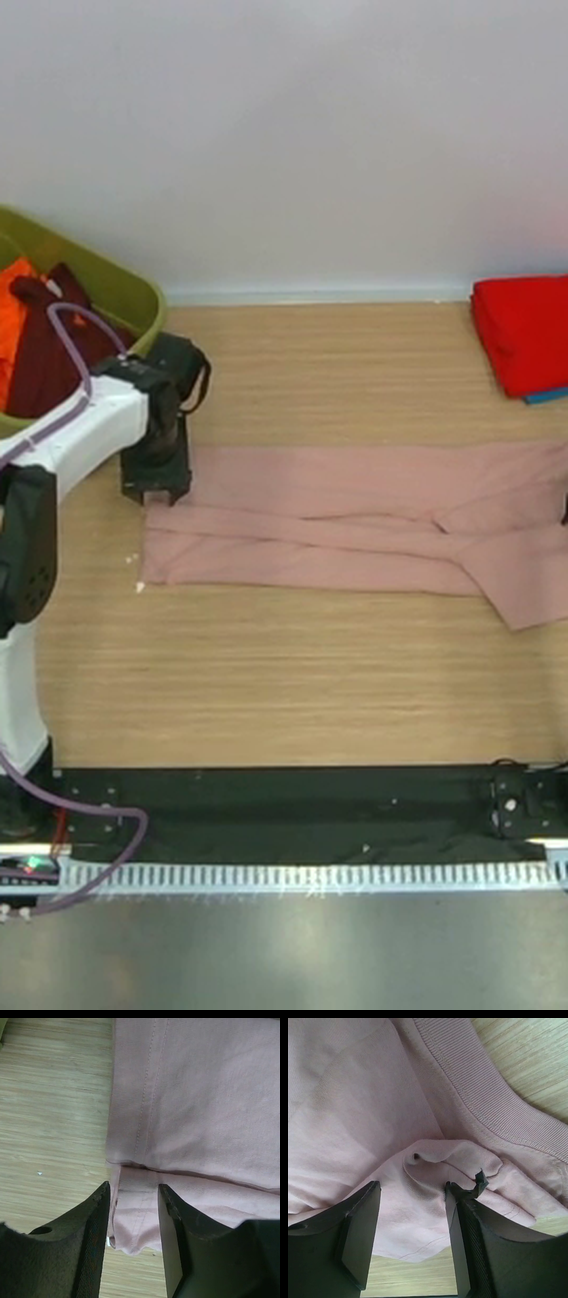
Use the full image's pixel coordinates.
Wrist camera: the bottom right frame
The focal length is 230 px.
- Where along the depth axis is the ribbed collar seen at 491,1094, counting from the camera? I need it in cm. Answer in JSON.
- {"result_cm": 12.5}
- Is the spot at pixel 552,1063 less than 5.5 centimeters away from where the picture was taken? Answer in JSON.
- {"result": false}
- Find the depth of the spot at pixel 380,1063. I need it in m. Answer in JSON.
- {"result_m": 0.119}
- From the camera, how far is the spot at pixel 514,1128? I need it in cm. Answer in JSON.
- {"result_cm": 13.7}
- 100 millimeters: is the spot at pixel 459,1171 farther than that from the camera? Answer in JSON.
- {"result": true}
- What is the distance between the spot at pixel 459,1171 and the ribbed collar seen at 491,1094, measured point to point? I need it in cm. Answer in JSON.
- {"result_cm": 5.7}
